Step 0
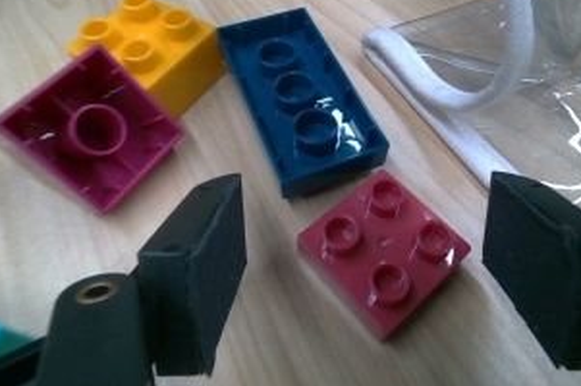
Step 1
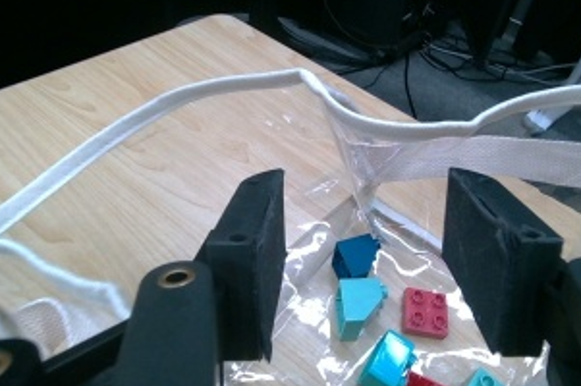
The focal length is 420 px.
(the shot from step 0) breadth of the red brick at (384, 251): 1.2 inches
